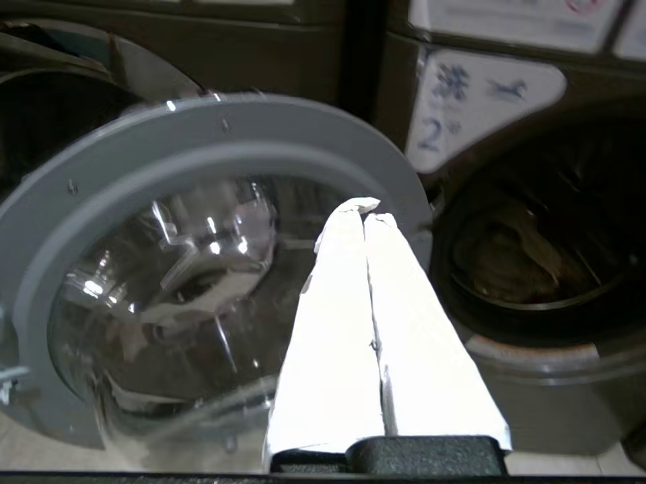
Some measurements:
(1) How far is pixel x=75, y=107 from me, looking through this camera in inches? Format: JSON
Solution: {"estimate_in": 23.3}
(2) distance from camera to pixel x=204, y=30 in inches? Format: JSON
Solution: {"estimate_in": 19.9}
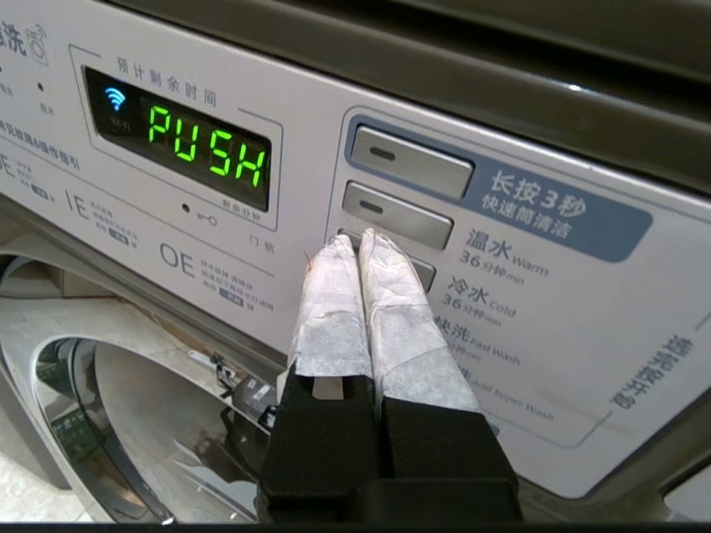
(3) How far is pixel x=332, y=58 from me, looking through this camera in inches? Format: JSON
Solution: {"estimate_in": 4.0}
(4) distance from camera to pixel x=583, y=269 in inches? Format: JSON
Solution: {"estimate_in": 4.2}
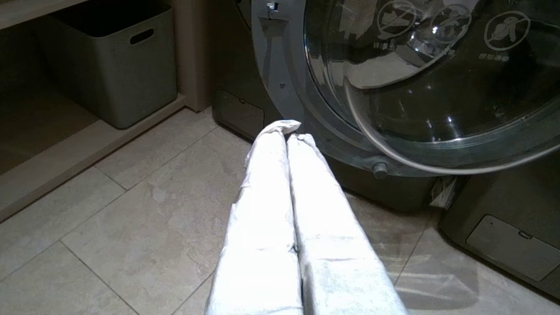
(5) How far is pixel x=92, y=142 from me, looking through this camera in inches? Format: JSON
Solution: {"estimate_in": 42.5}
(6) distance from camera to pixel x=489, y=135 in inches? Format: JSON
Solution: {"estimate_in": 24.7}
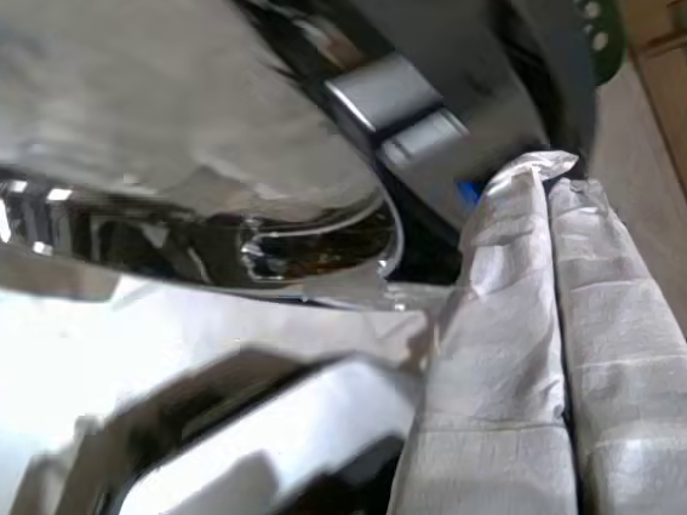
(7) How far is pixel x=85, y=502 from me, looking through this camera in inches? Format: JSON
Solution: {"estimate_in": 36.7}
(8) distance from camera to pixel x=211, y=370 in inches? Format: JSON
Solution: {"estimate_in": 39.6}
